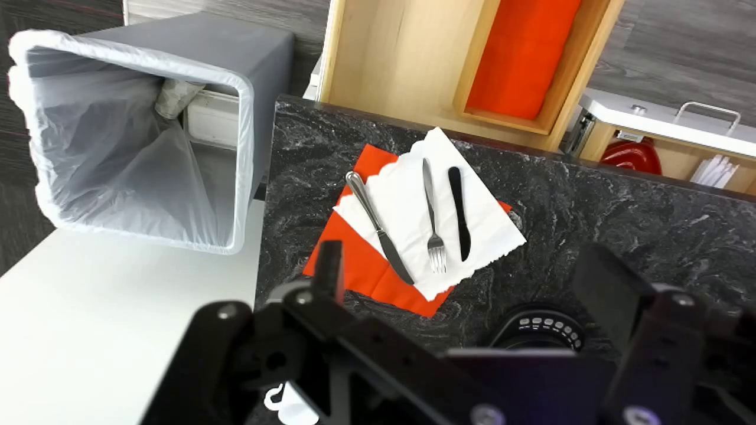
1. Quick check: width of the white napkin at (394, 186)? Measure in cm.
16.6 centimetres.
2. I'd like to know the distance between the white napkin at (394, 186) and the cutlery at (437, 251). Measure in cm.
13.6 centimetres.
